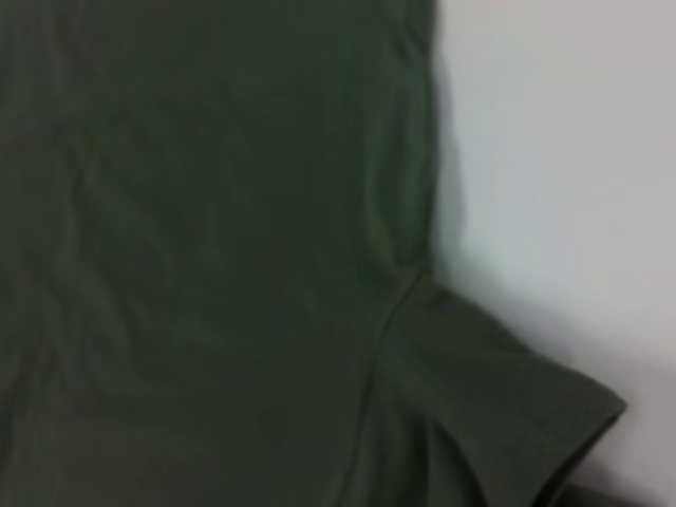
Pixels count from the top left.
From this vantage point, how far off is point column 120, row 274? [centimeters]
About 39 cm

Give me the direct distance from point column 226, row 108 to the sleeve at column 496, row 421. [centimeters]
About 25 cm

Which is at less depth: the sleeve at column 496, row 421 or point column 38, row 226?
The sleeve at column 496, row 421

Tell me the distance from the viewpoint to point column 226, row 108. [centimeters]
About 39 cm

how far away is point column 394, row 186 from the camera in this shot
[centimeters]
About 32 cm

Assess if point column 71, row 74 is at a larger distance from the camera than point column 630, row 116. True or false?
True

